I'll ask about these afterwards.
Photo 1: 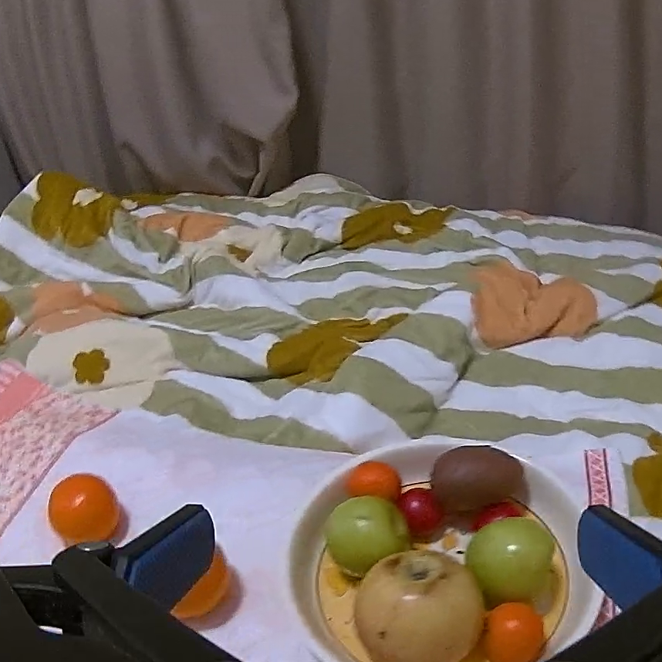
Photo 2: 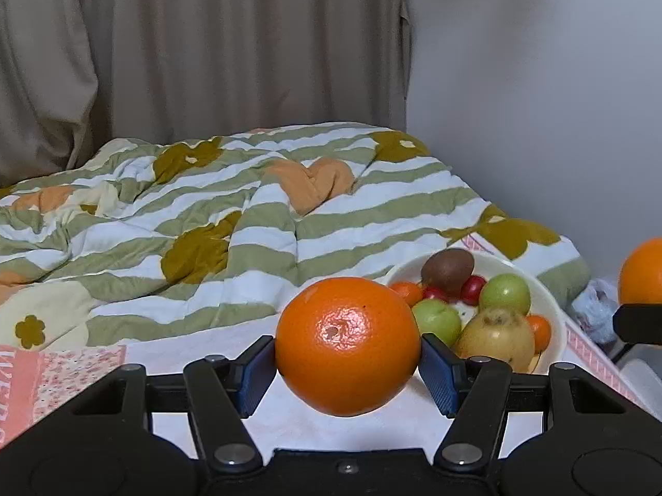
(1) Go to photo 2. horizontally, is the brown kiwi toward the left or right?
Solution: right
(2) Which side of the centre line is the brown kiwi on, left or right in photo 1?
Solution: right
